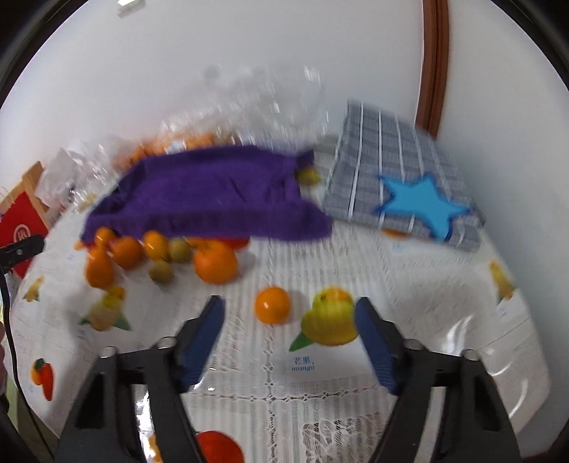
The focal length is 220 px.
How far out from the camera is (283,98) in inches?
14.01

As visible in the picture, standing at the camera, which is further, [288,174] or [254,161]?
[254,161]

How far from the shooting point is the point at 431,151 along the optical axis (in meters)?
0.341

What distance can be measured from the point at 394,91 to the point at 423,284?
1.747ft

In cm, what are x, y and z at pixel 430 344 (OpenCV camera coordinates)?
(12.9, 9.2, 15.3)

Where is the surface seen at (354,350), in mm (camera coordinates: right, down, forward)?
(54, 89, 161)

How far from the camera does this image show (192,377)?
0.066 m

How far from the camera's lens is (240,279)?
21.6cm

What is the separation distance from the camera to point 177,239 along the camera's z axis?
0.226 meters

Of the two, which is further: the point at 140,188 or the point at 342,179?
the point at 140,188

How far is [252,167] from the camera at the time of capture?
1.213 feet

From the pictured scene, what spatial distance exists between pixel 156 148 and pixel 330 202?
47.0 centimetres

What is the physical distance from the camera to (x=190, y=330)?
0.259 ft

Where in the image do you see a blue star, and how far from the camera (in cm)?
[420,203], 26.5 cm

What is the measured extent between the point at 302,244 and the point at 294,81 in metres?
0.445

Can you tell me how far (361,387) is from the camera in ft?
0.452

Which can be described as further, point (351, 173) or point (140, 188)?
point (140, 188)

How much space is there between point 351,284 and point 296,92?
338 millimetres
